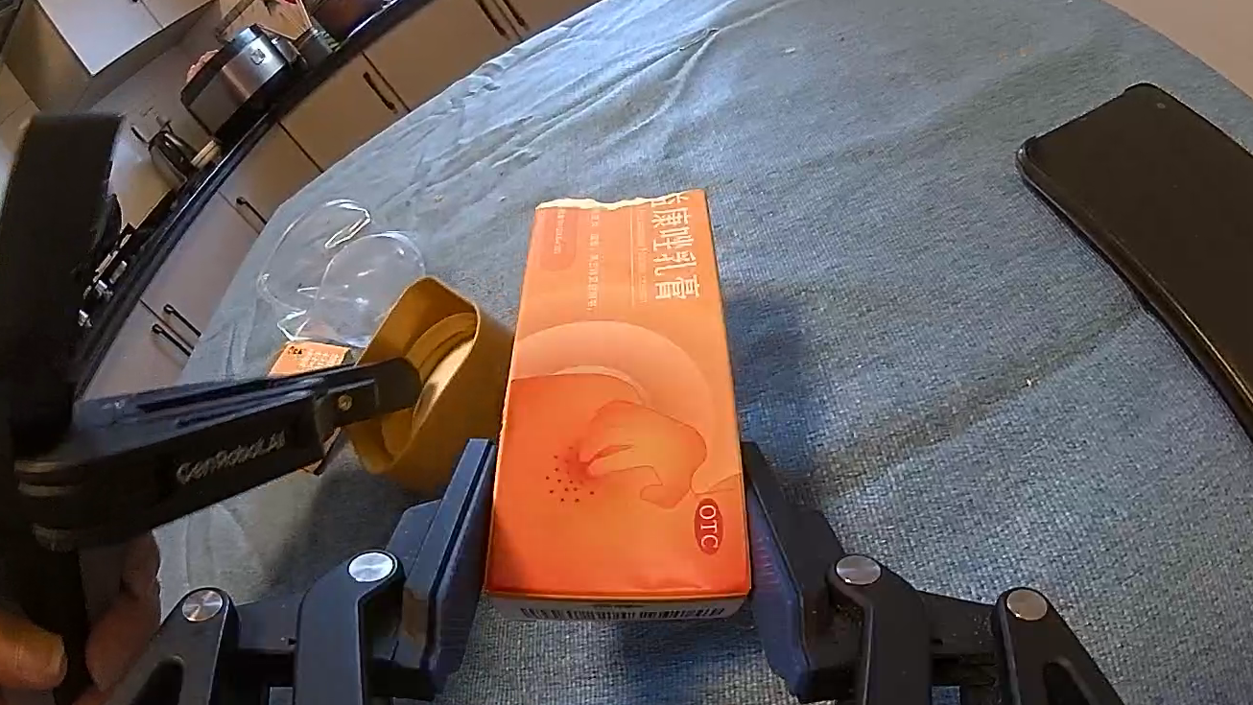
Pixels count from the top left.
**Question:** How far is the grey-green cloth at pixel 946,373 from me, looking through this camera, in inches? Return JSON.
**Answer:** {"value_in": 5.0}

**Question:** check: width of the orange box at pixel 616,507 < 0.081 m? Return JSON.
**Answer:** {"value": true}

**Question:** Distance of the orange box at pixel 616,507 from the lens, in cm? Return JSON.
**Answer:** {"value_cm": 10.1}

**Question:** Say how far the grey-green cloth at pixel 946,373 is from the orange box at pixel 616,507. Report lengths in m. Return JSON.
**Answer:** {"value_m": 0.088}

